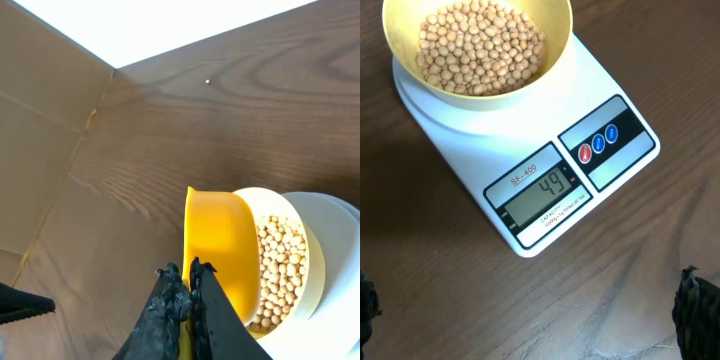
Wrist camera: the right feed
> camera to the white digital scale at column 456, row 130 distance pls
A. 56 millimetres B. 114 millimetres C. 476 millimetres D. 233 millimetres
D. 233 millimetres
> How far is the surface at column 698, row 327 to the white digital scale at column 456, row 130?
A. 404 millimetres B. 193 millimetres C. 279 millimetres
B. 193 millimetres
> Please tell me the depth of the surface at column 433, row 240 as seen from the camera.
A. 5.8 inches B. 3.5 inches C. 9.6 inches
C. 9.6 inches
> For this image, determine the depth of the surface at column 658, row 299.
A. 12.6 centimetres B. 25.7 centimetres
B. 25.7 centimetres
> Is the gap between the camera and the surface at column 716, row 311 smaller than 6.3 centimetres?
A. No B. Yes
A. No
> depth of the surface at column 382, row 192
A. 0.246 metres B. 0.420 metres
A. 0.246 metres
